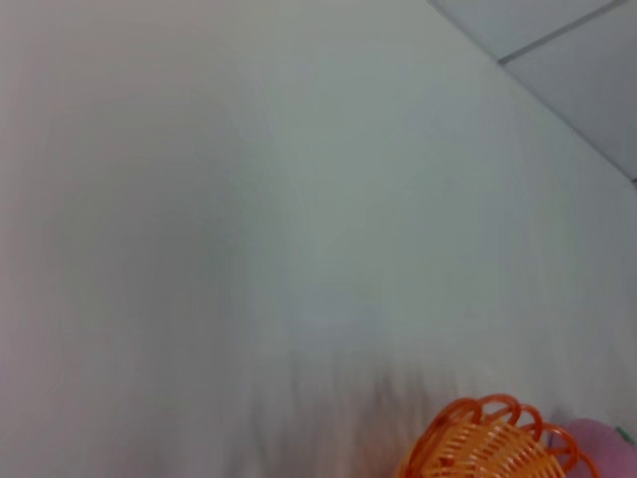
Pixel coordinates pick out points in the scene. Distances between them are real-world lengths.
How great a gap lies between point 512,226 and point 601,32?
185mm

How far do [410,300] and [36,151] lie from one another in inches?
7.35

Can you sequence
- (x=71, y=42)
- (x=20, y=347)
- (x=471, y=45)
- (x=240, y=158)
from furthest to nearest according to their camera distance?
(x=471, y=45)
(x=240, y=158)
(x=71, y=42)
(x=20, y=347)

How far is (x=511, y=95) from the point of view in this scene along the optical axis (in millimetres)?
504

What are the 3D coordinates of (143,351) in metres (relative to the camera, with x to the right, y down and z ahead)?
(-0.051, 0.033, 0.184)

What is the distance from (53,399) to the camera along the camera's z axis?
16.0 cm

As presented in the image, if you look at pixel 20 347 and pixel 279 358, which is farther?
pixel 279 358

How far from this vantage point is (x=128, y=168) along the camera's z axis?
20.0cm

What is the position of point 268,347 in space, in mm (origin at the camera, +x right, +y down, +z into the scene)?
(-16, 39, 222)

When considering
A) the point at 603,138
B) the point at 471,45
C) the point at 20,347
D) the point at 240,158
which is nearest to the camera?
the point at 20,347

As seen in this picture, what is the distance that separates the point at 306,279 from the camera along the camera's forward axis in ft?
0.814

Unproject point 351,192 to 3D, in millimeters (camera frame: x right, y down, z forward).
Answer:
(19, -24, 291)

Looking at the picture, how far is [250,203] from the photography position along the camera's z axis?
0.778ft

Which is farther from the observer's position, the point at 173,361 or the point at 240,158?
the point at 240,158

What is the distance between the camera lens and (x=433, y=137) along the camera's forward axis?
1.224ft

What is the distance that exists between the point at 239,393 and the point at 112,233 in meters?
0.068

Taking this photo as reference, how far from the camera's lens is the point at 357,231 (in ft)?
0.936

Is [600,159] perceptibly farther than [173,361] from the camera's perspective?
Yes

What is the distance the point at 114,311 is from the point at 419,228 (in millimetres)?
190

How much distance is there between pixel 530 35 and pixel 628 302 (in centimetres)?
27.4

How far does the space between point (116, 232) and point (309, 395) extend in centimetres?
9.4

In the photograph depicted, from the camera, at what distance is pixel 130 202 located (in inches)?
7.72

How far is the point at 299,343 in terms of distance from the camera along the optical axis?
0.234 metres
